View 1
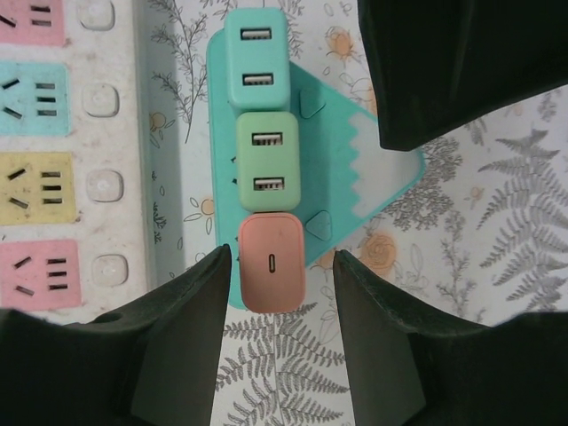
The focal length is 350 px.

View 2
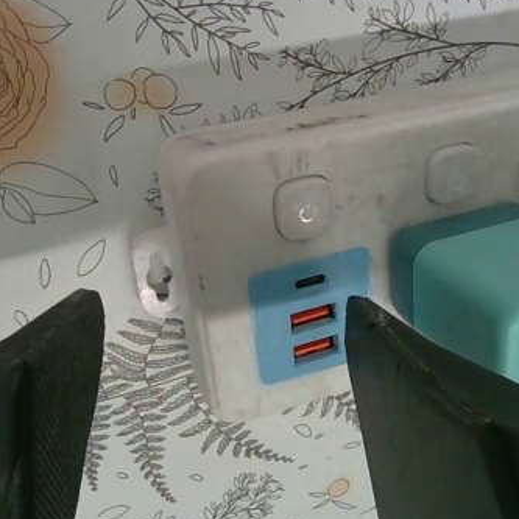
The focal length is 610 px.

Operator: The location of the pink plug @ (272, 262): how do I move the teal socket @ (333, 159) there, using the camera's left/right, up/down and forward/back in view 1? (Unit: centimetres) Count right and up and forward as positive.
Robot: -3.1, -4.9, -4.4
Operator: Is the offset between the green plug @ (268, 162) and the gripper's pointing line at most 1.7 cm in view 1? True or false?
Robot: False
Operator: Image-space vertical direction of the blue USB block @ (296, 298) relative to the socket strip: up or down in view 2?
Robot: down
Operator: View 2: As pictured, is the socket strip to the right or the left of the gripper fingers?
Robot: right
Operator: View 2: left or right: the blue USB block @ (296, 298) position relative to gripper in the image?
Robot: right
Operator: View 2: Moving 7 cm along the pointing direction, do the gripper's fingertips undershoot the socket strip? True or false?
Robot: False
